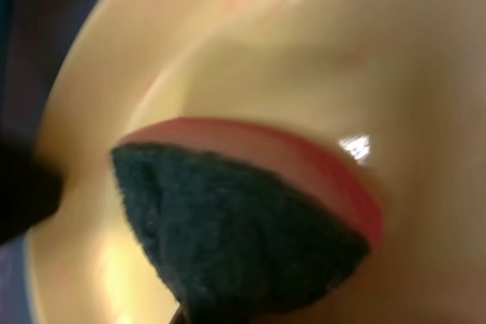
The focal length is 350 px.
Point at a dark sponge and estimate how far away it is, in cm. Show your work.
Position in the image: (251, 251)
Opposite edges: (215, 308), (248, 165)
Size in pixels = sqrt((248 - 215)^2 + (308 - 165)^2) = 147 px
True size: about 3.2 cm
Depth = focal length * true size / size in pixels = 350 * 3.2 / 147 = 7.6 cm
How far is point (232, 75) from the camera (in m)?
0.082
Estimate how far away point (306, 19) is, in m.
0.071
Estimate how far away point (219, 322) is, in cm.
7.8
